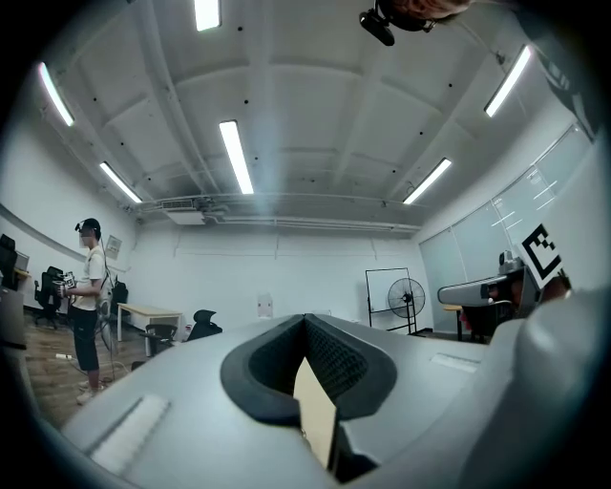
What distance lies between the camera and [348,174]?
299.7 cm

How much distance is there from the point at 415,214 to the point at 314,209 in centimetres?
304.6

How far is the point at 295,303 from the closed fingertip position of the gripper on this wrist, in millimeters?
2862

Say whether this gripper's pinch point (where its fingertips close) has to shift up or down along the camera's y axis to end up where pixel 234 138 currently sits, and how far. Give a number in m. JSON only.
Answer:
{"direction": "up", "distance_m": 1.237}

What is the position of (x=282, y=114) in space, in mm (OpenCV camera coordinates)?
(-358, -2003, 1771)

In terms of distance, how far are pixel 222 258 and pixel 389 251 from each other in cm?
402.8

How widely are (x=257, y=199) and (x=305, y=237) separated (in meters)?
1.44

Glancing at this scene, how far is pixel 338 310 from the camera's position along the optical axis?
2.76 m

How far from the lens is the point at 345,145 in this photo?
7.704 feet

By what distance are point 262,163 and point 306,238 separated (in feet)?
6.18

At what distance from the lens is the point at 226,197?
9.692 ft

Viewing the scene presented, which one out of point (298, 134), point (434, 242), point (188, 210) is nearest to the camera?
point (298, 134)

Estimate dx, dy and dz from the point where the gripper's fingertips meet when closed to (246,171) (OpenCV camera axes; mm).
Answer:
(-814, -1049, 1679)

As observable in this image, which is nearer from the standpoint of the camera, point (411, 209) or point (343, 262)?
point (343, 262)

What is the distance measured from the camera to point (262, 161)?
258.9 cm

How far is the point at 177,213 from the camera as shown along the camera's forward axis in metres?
2.51

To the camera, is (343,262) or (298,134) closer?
(298,134)

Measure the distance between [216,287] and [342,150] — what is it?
371.8 centimetres

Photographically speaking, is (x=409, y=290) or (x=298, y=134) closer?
(x=298, y=134)

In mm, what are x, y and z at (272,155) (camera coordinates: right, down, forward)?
(-627, -1694, 2476)

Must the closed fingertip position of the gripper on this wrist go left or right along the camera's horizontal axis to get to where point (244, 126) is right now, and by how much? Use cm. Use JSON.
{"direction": "left", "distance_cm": 98.9}

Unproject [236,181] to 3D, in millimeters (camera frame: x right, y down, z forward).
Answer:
(-1511, -1351, 2846)

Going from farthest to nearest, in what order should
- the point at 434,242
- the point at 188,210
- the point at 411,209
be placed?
the point at 411,209
the point at 434,242
the point at 188,210

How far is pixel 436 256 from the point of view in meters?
2.90

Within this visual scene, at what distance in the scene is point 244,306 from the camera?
8.472 feet

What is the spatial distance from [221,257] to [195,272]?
0.69 meters

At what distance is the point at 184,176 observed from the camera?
2.32 m
